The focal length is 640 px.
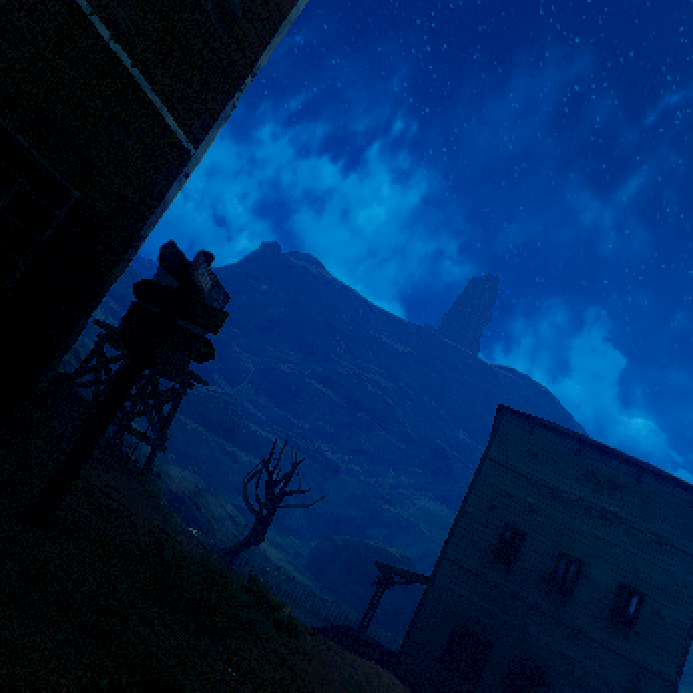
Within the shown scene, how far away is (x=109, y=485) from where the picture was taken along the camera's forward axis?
16.5 m

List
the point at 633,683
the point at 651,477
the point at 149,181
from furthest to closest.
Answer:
the point at 651,477
the point at 633,683
the point at 149,181

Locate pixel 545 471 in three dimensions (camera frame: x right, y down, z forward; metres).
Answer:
(7.29, 4.51, 25.30)

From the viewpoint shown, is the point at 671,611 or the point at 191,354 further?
the point at 671,611

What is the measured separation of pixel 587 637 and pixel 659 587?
3.00 meters

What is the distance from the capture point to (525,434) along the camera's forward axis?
2584 cm

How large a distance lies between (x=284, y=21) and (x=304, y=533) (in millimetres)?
70784

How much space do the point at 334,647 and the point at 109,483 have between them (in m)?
9.18

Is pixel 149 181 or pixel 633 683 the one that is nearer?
pixel 149 181

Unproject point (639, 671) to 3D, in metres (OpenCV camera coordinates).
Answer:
(9.34, 10.37, 22.82)

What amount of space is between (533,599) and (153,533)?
1750 cm

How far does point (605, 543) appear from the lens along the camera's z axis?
24236 millimetres

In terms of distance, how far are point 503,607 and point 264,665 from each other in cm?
1964

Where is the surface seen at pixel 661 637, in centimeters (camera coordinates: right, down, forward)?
(1019, 939, 2308)

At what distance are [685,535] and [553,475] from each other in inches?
179

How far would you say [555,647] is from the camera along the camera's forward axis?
23352 mm

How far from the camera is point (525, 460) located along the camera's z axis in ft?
83.7

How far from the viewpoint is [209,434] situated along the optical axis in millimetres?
69694

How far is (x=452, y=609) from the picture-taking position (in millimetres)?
24124

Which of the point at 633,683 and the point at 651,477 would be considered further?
the point at 651,477

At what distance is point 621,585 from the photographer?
23.9 metres

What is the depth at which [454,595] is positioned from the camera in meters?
24.3

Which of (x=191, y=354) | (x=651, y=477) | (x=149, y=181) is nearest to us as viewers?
(x=191, y=354)
